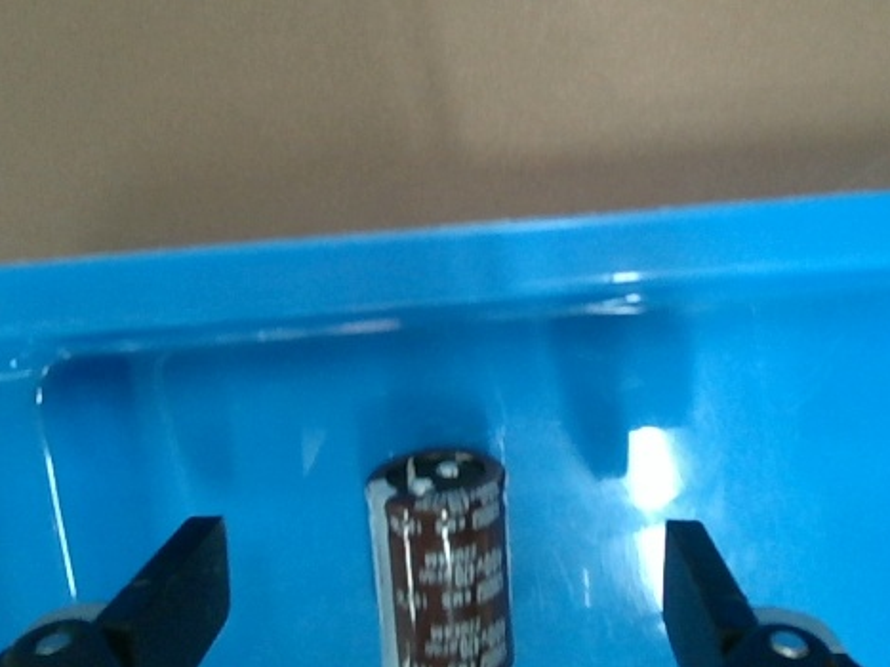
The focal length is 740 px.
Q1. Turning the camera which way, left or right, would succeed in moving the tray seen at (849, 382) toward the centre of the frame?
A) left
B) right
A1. B

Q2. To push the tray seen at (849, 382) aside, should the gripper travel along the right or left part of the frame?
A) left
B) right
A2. B

